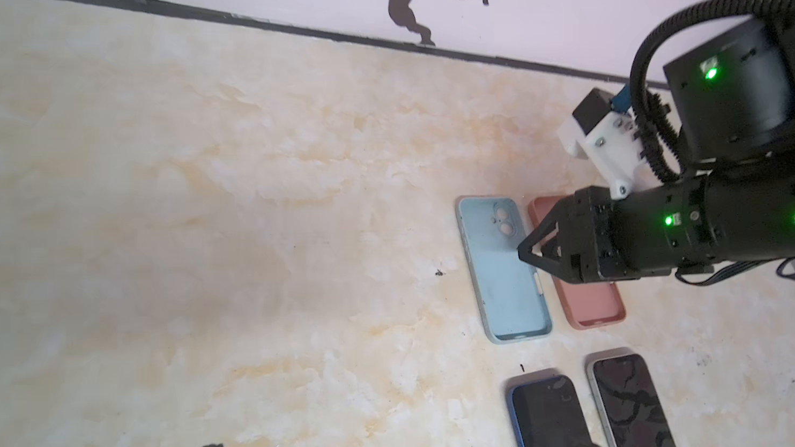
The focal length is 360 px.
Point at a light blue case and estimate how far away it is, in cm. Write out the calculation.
Pixel: (502, 273)
Edges: (483, 196), (522, 340)
Span in pixels = √((522 − 483)² + (340 − 196)²) = 149 px
Actual span ≈ 15.2 cm
Distance = focal length × actual span / span in pixels = 360 × 15.2 / 149 = 36.7 cm
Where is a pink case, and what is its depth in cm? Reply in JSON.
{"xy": [591, 299], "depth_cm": 39.6}
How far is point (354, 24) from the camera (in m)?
0.467
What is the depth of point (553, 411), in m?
0.327
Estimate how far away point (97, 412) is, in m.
0.243
